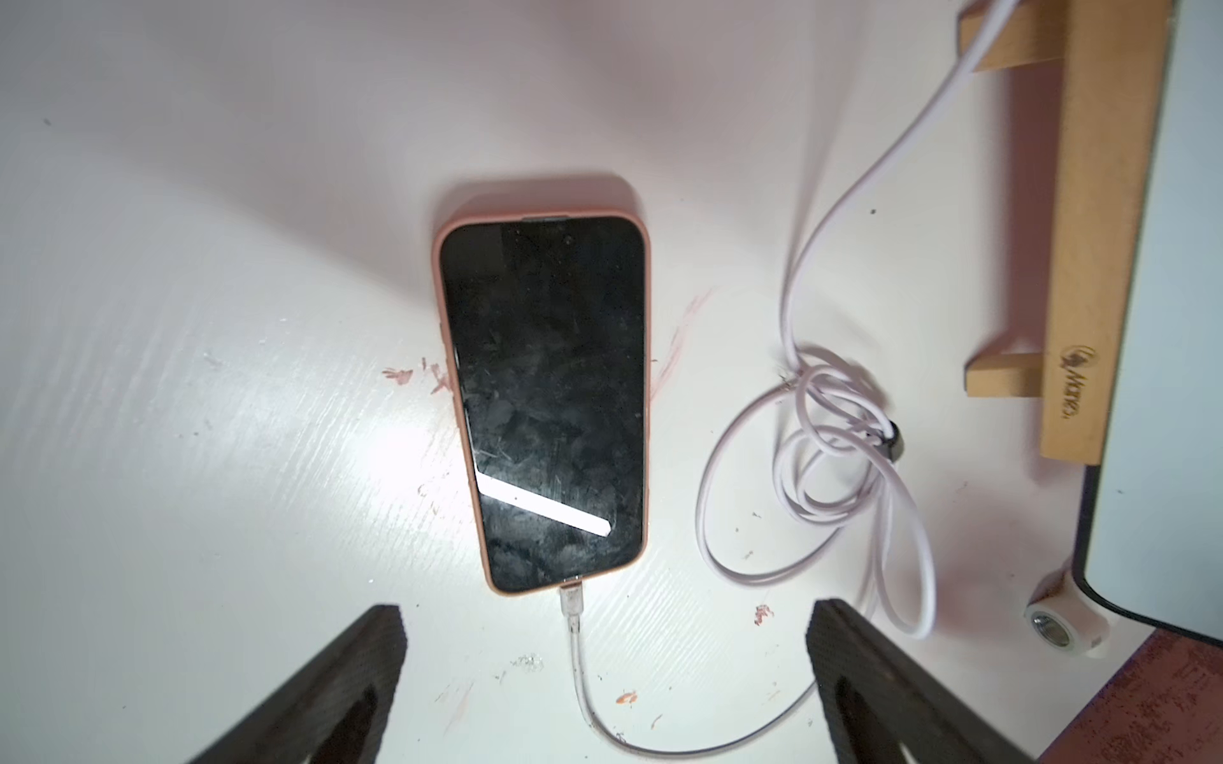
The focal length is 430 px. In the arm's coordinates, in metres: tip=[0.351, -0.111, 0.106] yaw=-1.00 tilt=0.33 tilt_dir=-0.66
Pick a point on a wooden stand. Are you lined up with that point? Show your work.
Wooden stand: pixel (1106, 35)
Where the gripper would land: (541, 437)
Error right in the picture ≈ 0.174 m
Error up in the picture ≈ 0.126 m
Picture right, in the arm's axes = (cos(yaw), sin(yaw)) = (cos(-1.00), sin(-1.00)) = (0.540, -0.841)
Picture up, in the arm's axes = (-sin(yaw), cos(yaw)) = (0.841, 0.540)
Move = error right · picture right + error up · picture up = 0.174 · (0.540, -0.841) + 0.126 · (0.841, 0.540) = (0.200, -0.078) m
New position = tip + move = (0.351, -0.111) + (0.200, -0.078) = (0.551, -0.189) m
Distance to move = √(0.200² + (-0.078)²) = 0.215 m
Lined up (within 0.02 m)? 0.215 ≥ 0.02, so no
